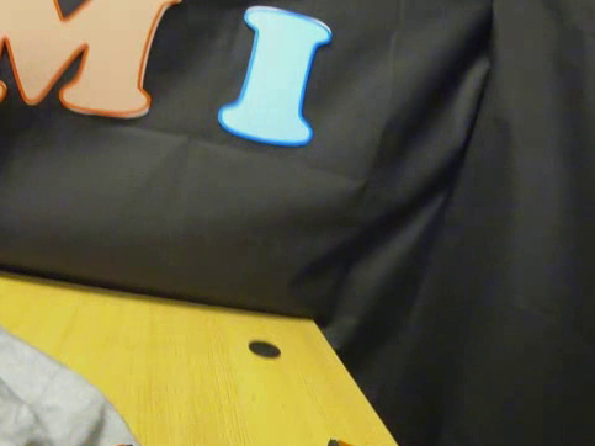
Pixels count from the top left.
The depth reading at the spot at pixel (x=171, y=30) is 58.1 cm.
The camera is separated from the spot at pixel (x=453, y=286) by 80.9 cm.
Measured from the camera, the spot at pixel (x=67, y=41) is 50.8 cm away.
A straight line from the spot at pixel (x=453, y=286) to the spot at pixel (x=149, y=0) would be 85.9 cm long.
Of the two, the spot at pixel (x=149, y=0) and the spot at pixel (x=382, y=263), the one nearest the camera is the spot at pixel (x=149, y=0).
